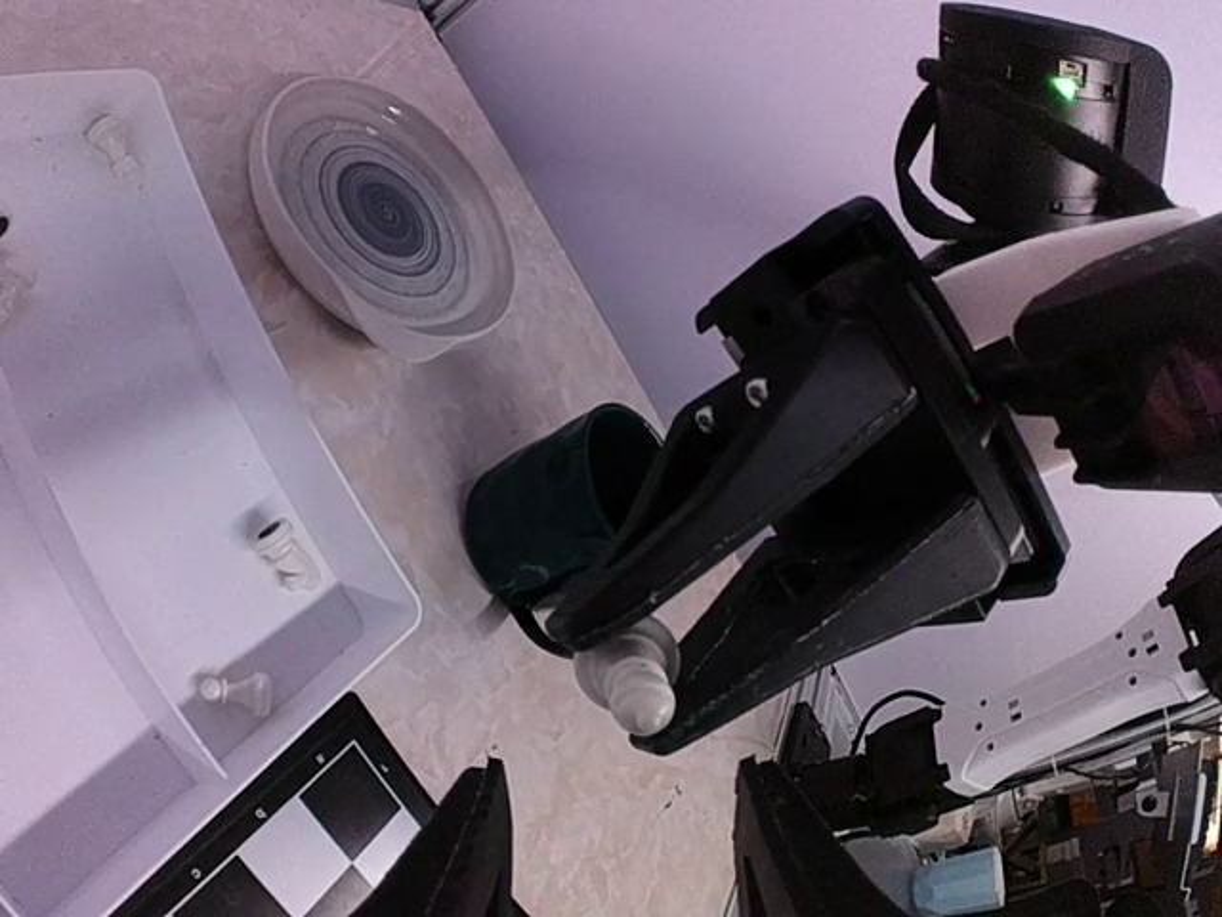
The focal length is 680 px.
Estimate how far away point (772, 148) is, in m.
0.52
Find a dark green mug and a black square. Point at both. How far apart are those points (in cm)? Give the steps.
Dark green mug: pixel (545, 514), depth ≈ 30.0 cm
Black square: pixel (350, 801), depth ≈ 20.7 cm
Offset in the image plane ≈ 11.6 cm
Depth offset = 30.0 - 20.7 = 9.3 cm
Distance = sqrt(offset in the image plane^2 + depth offset^2) = sqrt(11.6^2 + 9.3^2) = 14.9 cm
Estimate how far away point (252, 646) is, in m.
0.21
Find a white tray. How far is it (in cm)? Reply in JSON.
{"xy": [159, 438], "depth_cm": 21.0}
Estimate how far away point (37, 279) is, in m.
0.18
